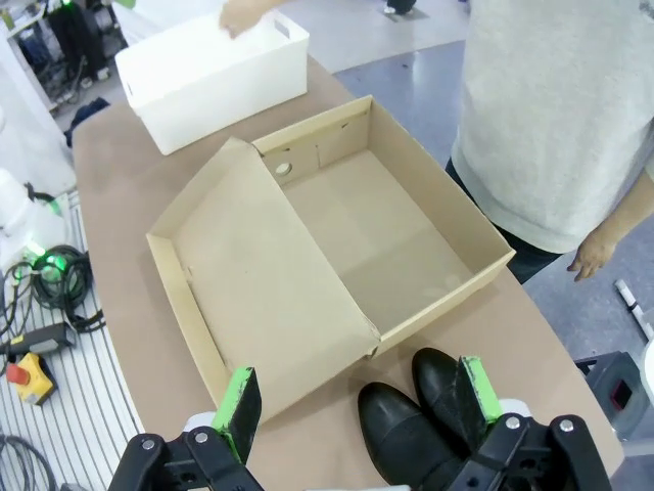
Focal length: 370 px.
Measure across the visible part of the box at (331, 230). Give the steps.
True span ≈ 42.3 cm
Edges: (178, 320), (440, 168)
Apparent span = √((440 − 178)² + (320 − 168)²) = 303 px
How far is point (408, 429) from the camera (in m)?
0.399
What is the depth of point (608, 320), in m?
1.364
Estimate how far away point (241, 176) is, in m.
0.503
